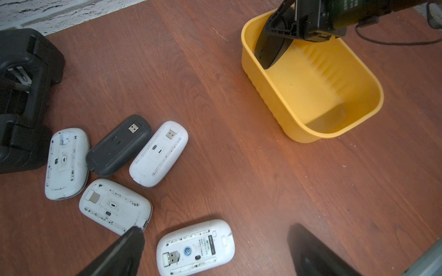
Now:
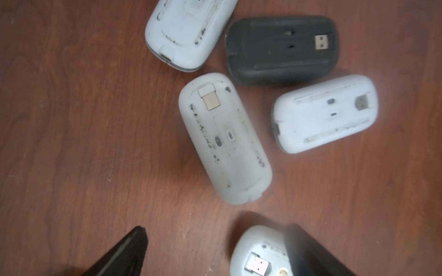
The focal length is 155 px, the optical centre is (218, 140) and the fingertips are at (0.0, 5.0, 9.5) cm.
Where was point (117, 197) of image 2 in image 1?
out of view
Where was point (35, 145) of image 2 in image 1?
out of view
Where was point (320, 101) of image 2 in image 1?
[148, 152]
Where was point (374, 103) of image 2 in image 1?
[178, 128]
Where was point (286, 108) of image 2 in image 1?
[133, 169]
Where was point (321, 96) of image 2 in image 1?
[147, 149]
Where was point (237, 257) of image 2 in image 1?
[158, 263]
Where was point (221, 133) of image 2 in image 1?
[107, 208]
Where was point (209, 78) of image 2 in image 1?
[88, 188]
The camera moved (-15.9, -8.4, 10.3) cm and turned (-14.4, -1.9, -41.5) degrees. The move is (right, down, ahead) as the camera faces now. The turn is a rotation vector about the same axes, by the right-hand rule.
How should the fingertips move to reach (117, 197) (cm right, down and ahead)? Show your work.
Match in image 1: out of view, so can't triangulate
Estimated depth ~ 14.8 cm
Right of the camera ~ -9.6 cm
Down from the camera ~ 5.1 cm
Offset = (right, down, depth) - fingertips = (-9.6, 5.1, 14.8) - (0.0, 5.0, 9.5) = (-9.6, 0.1, 5.3) cm
Is that point where the fingertips would close? no
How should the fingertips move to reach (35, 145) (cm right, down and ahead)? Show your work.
Match in image 1: out of view, so can't triangulate
Estimated depth ~ 14.1 cm
Right of the camera ~ -16.7 cm
Down from the camera ~ 0.3 cm
Offset = (right, down, depth) - fingertips = (-16.7, 0.3, 14.1) - (0.0, 5.0, 9.5) = (-16.7, -4.7, 4.6) cm
Is that point where the fingertips would close? no
